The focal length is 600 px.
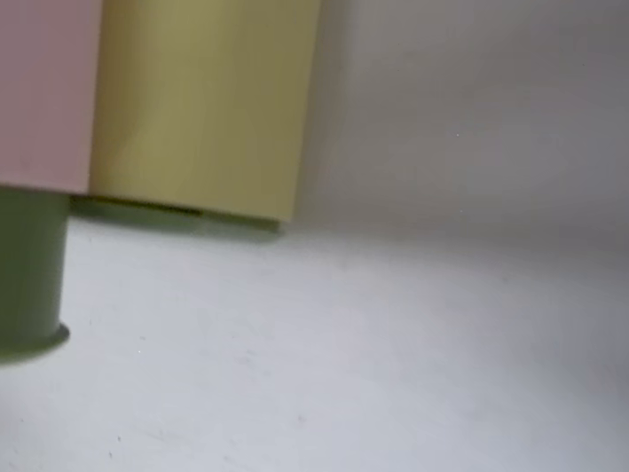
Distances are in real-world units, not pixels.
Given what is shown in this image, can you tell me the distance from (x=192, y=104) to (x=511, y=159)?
0.075 m

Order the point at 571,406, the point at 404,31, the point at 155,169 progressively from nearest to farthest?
the point at 155,169, the point at 571,406, the point at 404,31

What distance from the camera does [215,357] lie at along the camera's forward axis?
0.623 ft

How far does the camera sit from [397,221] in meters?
0.168

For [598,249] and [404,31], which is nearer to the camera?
[598,249]

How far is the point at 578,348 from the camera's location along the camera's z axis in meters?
0.150

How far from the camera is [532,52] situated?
0.520 feet

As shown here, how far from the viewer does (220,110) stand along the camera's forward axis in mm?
130

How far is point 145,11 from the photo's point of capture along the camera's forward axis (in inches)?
4.43

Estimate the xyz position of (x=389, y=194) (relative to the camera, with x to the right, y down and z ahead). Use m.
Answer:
(0.017, -0.009, 0.169)

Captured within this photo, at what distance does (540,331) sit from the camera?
0.153 metres

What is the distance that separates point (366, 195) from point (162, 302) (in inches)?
2.94

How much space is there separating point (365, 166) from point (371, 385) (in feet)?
0.176

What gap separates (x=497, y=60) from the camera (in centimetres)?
16.1

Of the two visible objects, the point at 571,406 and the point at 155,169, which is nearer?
the point at 155,169

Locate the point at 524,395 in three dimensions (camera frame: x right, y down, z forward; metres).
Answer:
(0.043, 0.034, 0.154)

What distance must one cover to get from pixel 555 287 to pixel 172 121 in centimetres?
8.9

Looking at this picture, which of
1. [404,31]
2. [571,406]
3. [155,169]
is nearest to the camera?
[155,169]

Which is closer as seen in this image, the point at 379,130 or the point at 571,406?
the point at 571,406

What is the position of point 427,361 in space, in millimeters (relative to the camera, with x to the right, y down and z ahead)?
(25, 29, 162)

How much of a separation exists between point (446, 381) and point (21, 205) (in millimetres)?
111

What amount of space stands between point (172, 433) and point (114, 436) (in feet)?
0.094

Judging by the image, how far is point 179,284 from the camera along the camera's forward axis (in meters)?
0.197
